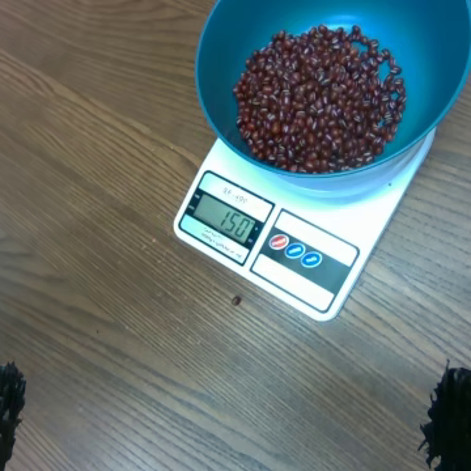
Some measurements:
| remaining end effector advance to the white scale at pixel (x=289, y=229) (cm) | 22.9 |
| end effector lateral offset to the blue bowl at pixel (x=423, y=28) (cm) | right by 12.7 |
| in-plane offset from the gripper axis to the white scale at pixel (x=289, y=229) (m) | right by 0.043, down by 0.062 |
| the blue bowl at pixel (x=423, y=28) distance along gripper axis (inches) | 9.6 |
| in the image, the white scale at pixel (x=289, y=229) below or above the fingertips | above |
